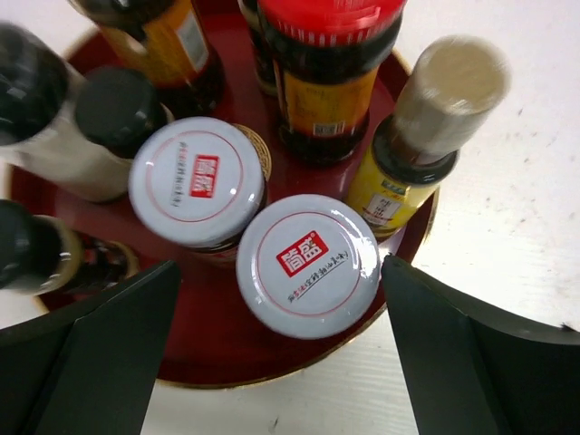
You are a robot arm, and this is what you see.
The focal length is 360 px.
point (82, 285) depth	196 mm
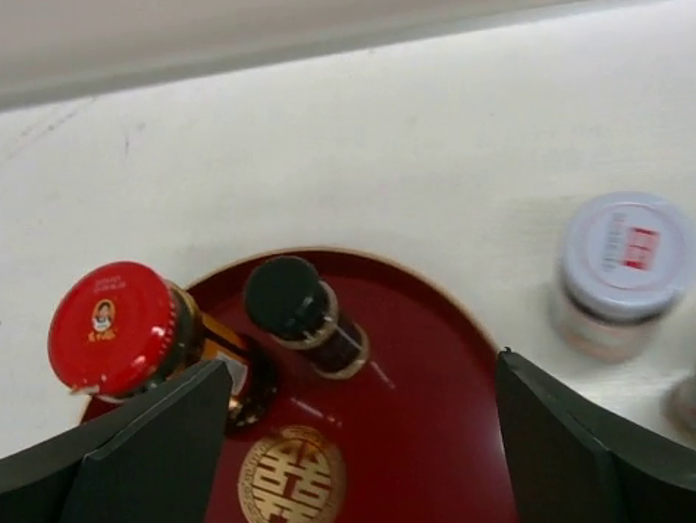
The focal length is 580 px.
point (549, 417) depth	99 mm
